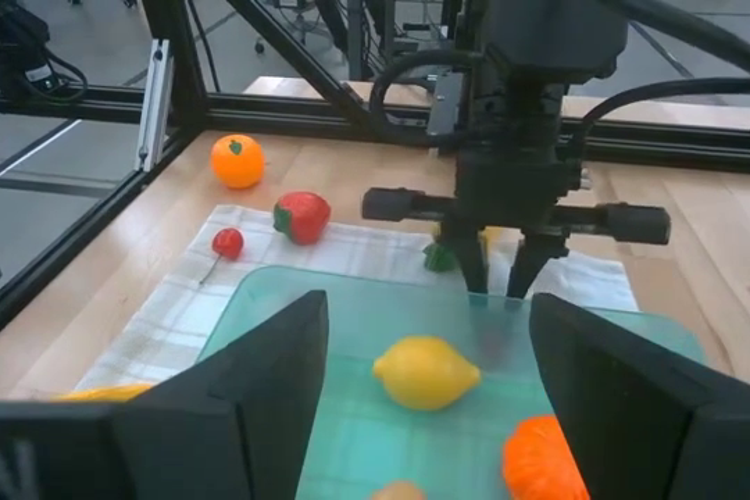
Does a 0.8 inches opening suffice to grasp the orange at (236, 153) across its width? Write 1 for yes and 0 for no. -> 0
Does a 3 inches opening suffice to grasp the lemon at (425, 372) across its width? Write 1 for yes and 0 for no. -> 1
